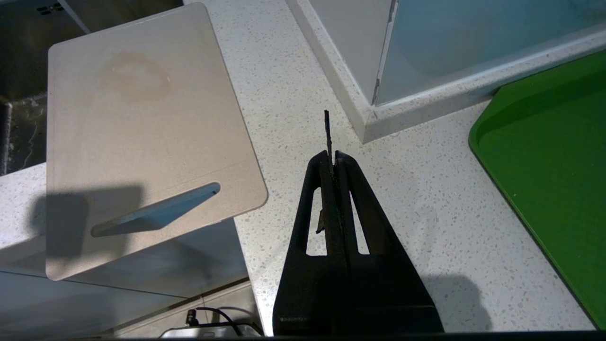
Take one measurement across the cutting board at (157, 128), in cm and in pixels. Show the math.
Actual size: about 24.7 cm
Edges: (46, 165), (237, 102)
Size in the image = sqrt((237 - 46)^2 + (165 - 102)^2) = 201 px
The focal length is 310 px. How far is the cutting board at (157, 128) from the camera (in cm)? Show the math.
Depth = focal length * actual size / size in the image = 310 * 24.7 / 201 = 38.1 cm
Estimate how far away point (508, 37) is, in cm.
32.4
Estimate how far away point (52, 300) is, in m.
0.572
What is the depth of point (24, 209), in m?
0.348
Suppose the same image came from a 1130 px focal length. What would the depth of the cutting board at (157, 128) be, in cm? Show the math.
Depth = focal length * actual size / size in the image = 1130 * 24.7 / 201 = 138.9 cm
